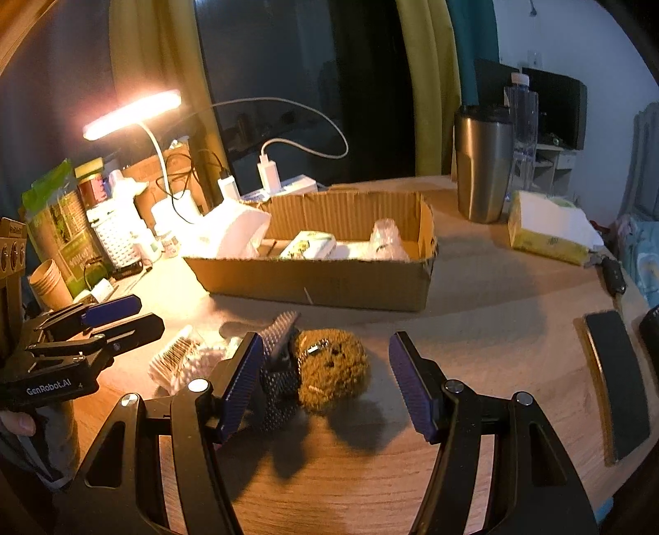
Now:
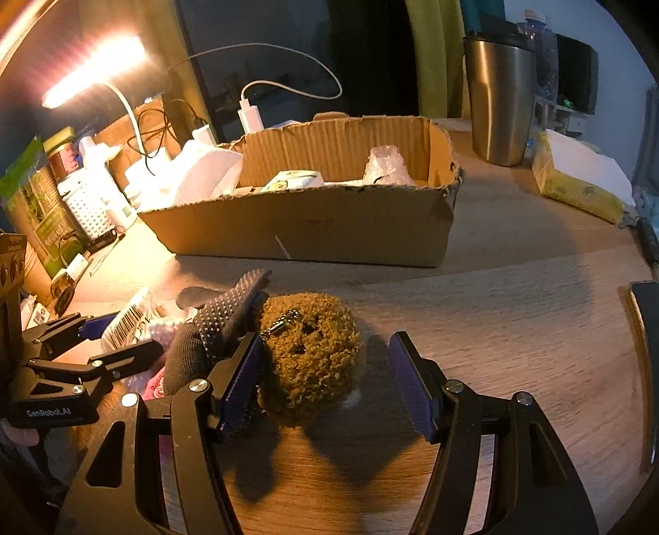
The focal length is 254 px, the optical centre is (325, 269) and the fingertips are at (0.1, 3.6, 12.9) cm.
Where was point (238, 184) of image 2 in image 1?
[264, 237]
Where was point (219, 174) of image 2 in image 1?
[252, 231]
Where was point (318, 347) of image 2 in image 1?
[343, 363]
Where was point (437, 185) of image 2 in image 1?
[421, 255]
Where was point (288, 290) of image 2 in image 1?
[315, 327]
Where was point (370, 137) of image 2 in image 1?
[374, 207]
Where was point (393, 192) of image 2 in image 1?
[390, 264]
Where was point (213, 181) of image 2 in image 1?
[247, 236]
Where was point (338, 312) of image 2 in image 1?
[354, 342]
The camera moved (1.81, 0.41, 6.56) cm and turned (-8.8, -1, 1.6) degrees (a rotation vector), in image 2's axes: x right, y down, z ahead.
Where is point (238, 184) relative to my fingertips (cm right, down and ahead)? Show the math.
In image 1: (264, 237)
Lens distortion: too large to triangulate
Depth by eye ≈ 28.4 cm
Right of the camera ≈ -10.6 cm
Down from the camera ≈ -10.3 cm
From the fingertips = (right, down, depth) - fingertips = (-10.6, -10.3, 28.4) - (0.1, 3.6, 12.9) = (-10.7, -13.9, 15.5) cm
Between the fingers? no
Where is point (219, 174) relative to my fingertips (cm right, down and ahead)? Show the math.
In image 1: (252, 231)
Lens distortion: too large to triangulate
Depth by eye ≈ 22.0 cm
Right of the camera ≈ -10.4 cm
Down from the camera ≈ -9.2 cm
From the fingertips = (right, down, depth) - fingertips = (-10.4, -9.2, 22.0) - (0.1, 3.6, 12.9) = (-10.5, -12.8, 9.1) cm
Between the fingers? no
